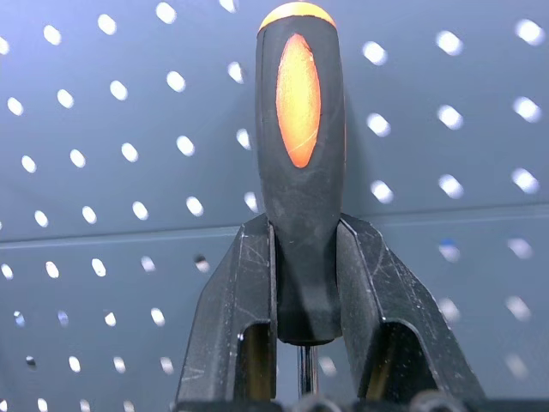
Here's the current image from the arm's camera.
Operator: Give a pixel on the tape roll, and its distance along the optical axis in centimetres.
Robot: Not in this picture
Operator: How far into the scene is the orange-and-black screwdriver seen at (299, 130), counting from the camera? Measure in centimetres. Number only.
Robot: 8.0
Operator: What is the depth value of point (242, 293)? Measure in centimetres. Number only.
Robot: 6.5
Operator: nearer the camera? point (490, 68) or point (41, 179)
Robot: point (490, 68)
